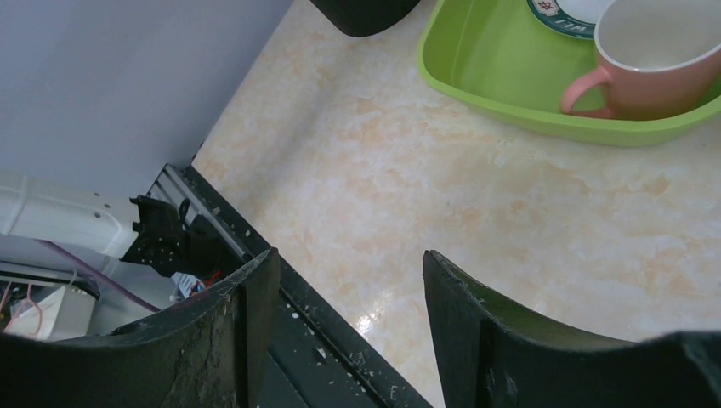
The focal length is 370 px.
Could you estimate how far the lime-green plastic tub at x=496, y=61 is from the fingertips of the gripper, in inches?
approx 14.8 inches
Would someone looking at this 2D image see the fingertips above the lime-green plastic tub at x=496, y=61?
no
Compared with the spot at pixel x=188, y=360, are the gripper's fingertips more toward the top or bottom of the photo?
top
